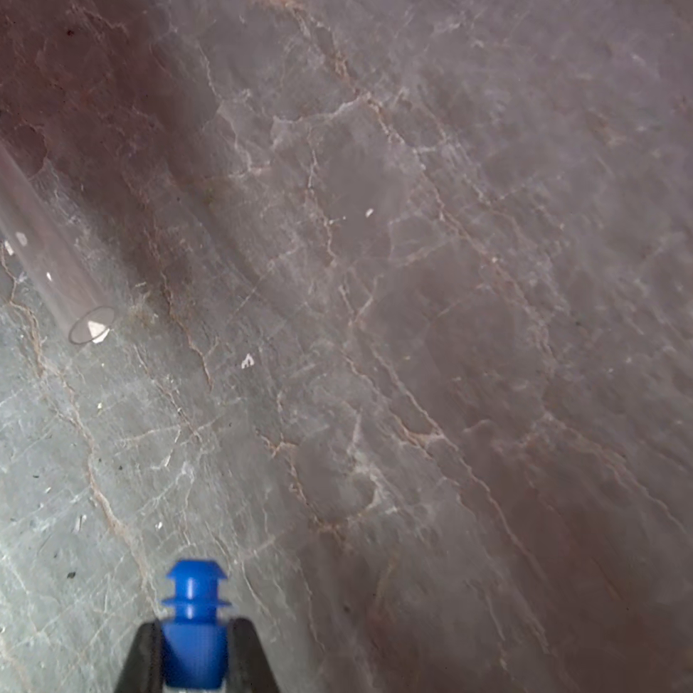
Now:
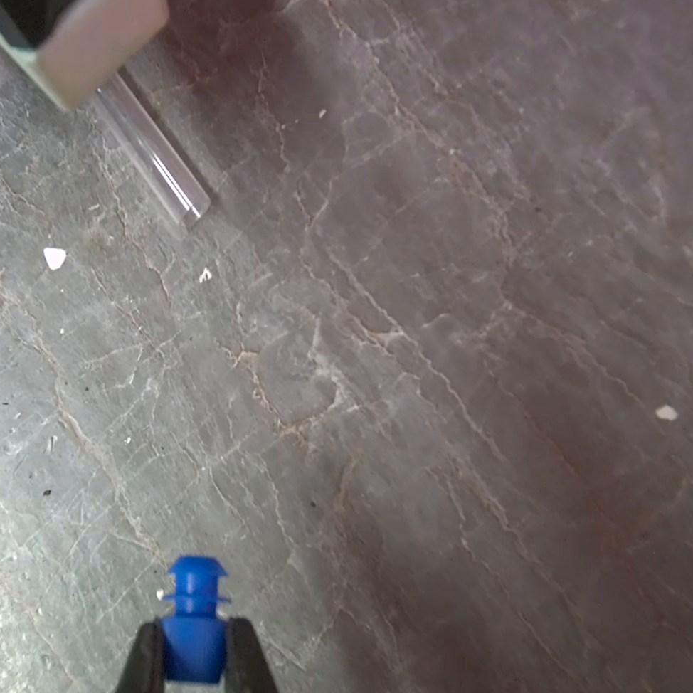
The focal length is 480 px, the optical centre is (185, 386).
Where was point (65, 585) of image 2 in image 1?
[82, 679]
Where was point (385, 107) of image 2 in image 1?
[430, 212]
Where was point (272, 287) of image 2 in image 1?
[313, 378]
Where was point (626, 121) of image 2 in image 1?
[662, 245]
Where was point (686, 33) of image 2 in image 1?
out of view
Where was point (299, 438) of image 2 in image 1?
[335, 537]
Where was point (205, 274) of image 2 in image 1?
[247, 360]
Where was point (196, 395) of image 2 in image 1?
[231, 484]
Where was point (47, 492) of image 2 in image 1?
[71, 575]
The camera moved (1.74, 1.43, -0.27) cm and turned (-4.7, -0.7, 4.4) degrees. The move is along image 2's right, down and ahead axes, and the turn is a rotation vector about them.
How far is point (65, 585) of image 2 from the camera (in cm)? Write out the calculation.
Match in image 1: (82, 679)
Lens distortion: small, but non-square pixels can throw off triangulation
Depth by eye ~ 17.5 cm
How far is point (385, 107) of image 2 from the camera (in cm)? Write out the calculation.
Match in image 1: (430, 212)
Lens distortion: small, but non-square pixels can throw off triangulation
Depth by eye ~ 19.7 cm
